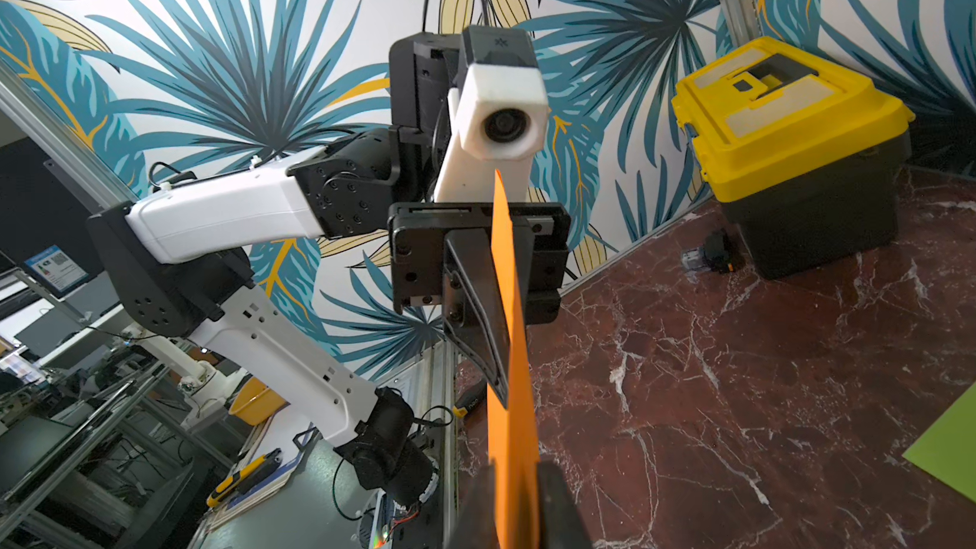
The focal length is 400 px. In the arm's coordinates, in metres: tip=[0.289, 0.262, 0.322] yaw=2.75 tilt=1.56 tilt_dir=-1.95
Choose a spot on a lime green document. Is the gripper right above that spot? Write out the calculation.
Lime green document: pixel (962, 450)
Spot straight below the gripper: (516, 484)
Offset right in the picture ~ 0.218 m
Offset up in the picture ~ 0.142 m
Picture right, in the arm's axes = (cos(yaw), sin(yaw)) = (cos(2.75), sin(2.75)) = (-0.924, 0.382)
Picture up, in the arm's axes = (-sin(yaw), cos(yaw)) = (-0.382, -0.924)
Move = offset right * picture right + offset up * picture up = 0.218 * (-0.924, 0.382) + 0.142 * (-0.382, -0.924) = (-0.256, -0.048) m
Goal = tip + move = (0.289, 0.262) + (-0.256, -0.048) = (0.033, 0.214) m
Distance to move = sqrt((-0.256)**2 + (-0.048)**2) = 0.260 m
Lined up (within 0.02 m)? 0.260 >= 0.02, so no
